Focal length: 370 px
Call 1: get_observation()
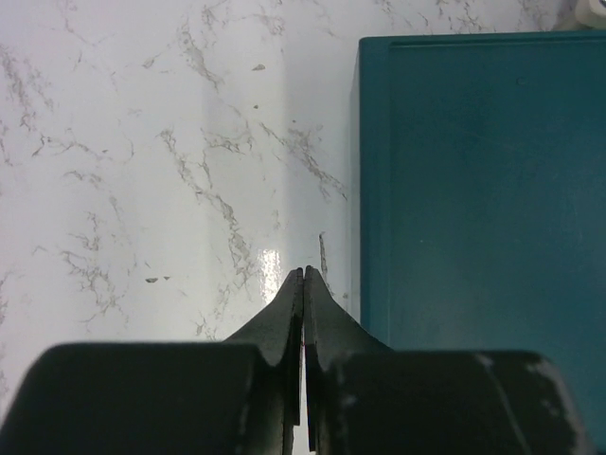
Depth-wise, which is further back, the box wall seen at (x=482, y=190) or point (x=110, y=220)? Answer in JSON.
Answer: {"answer": "point (x=110, y=220)"}
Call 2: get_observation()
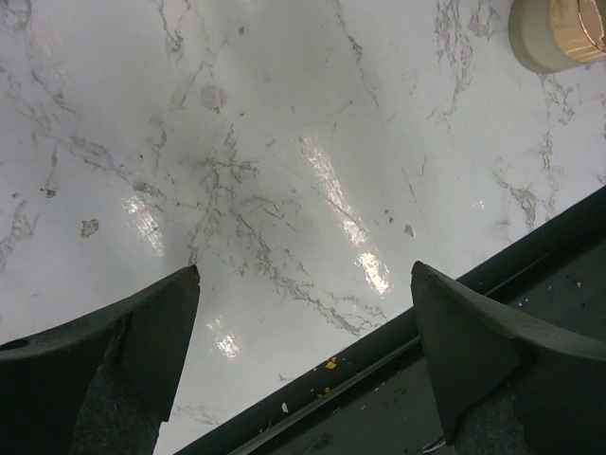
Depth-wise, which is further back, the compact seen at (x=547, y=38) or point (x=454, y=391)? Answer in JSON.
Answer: {"answer": "compact seen at (x=547, y=38)"}
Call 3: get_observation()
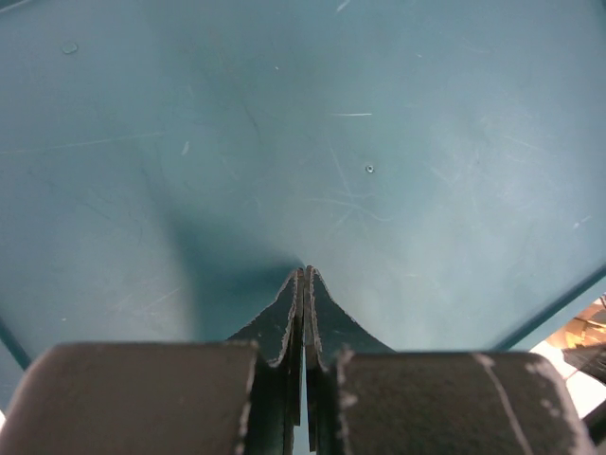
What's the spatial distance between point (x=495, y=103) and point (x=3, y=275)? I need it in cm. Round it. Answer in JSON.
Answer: {"answer_cm": 21}
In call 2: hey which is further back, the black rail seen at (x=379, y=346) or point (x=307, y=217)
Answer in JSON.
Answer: {"answer": "black rail seen at (x=379, y=346)"}
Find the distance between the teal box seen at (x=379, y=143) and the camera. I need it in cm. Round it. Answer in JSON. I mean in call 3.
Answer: {"answer_cm": 16}
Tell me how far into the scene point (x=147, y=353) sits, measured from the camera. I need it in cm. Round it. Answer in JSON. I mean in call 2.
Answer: {"answer_cm": 10}
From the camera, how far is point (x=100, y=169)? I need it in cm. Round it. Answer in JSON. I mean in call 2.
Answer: {"answer_cm": 19}
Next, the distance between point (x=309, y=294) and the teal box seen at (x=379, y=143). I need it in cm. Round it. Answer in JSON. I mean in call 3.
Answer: {"answer_cm": 8}
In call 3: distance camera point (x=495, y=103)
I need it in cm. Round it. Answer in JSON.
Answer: {"answer_cm": 17}
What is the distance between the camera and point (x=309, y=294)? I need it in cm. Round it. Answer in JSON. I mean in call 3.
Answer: {"answer_cm": 11}
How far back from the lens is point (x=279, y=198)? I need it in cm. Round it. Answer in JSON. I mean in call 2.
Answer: {"answer_cm": 21}
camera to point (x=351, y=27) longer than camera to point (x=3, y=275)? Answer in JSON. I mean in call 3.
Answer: {"answer": true}
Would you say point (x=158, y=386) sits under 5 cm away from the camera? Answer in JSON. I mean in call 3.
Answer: {"answer": true}
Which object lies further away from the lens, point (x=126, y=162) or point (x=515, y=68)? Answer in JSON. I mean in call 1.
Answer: {"answer": "point (x=126, y=162)"}
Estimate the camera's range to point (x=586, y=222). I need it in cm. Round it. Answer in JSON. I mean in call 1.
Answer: {"answer_cm": 19}
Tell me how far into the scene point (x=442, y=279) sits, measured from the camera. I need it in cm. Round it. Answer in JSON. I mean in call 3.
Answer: {"answer_cm": 17}
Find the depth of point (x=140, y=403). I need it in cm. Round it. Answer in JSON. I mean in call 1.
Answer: {"answer_cm": 3}
